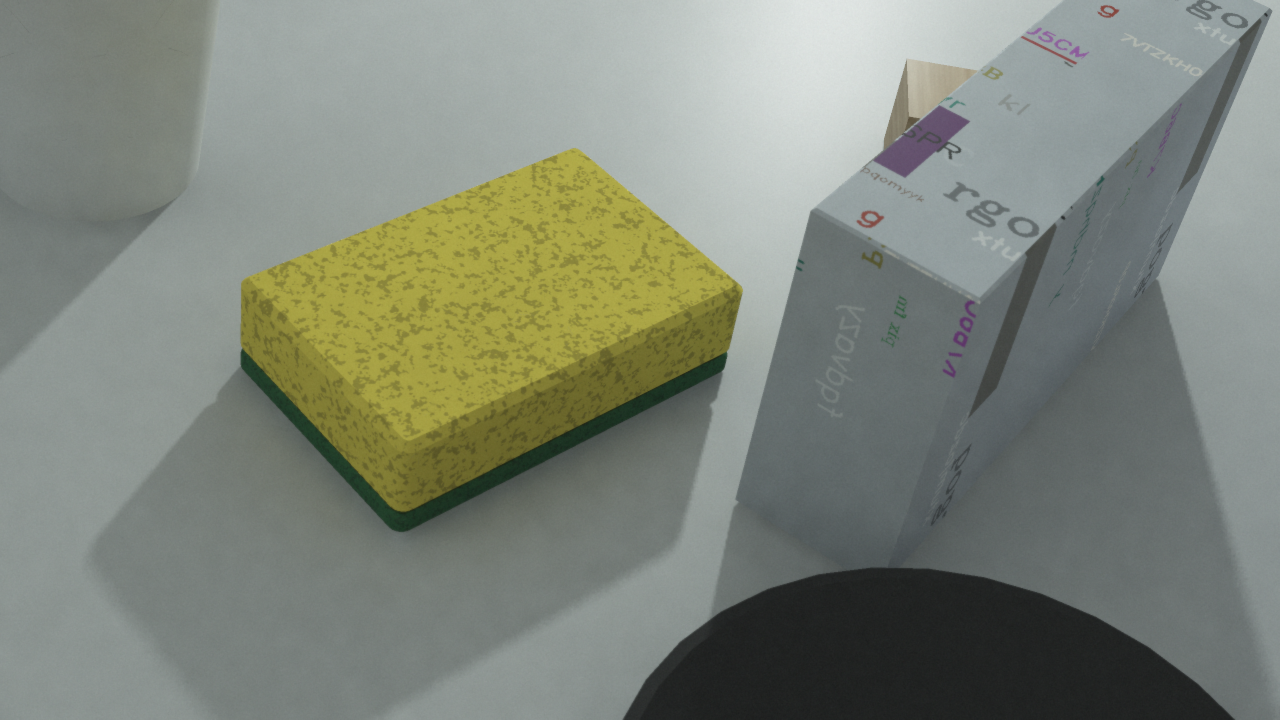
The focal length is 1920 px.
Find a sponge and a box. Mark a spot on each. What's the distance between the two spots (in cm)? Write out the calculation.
Sponge: pixel (484, 333), depth ≈ 45.2 cm
Box: pixel (984, 266), depth ≈ 39.7 cm
Gap in the image plane ≈ 10.8 cm
Depth gap = 45.2 - 39.7 = 5.5 cm
Straight-line distance = sqrt(gap in the image plane^2 + depth gap^2) = sqrt(10.8^2 + 5.5^2) = 12.1 cm
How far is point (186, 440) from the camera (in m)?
0.454
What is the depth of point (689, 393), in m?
0.490
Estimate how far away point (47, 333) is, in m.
0.473
